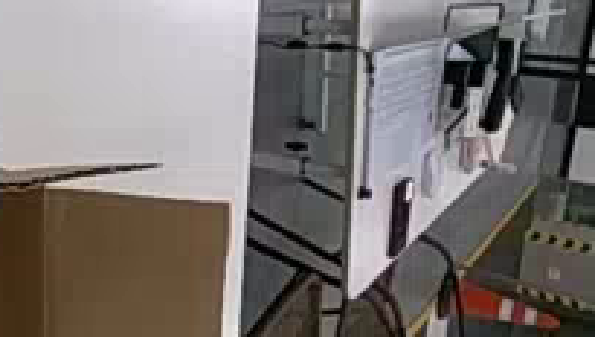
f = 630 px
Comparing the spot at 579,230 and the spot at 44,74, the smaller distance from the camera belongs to the spot at 44,74.
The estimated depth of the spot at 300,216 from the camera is 2.52 m.
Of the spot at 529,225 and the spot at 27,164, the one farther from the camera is the spot at 529,225.
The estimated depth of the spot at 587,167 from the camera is 9.35 m.
